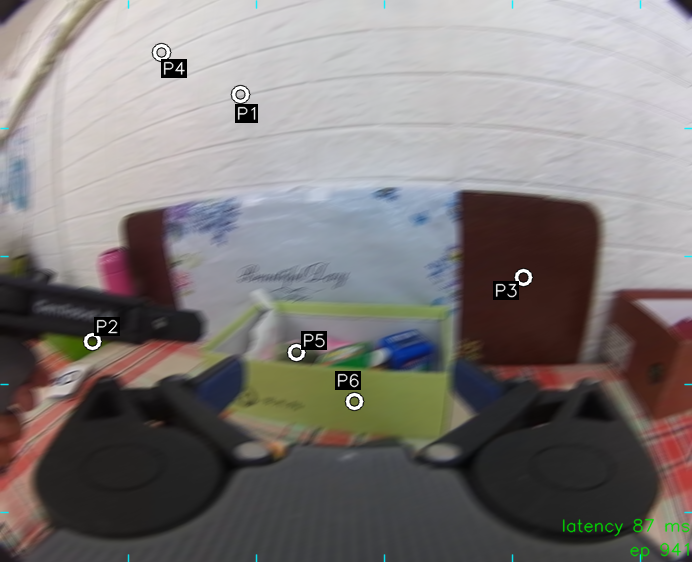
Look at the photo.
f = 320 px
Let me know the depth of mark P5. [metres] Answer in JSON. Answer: {"value_m": 0.392}
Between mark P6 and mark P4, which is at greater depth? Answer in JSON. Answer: {"value": "mark P4"}
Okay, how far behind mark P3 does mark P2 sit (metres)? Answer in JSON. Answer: {"value_m": 0.116}
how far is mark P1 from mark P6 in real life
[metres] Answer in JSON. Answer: {"value_m": 0.475}
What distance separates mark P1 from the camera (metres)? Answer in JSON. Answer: {"value_m": 0.434}
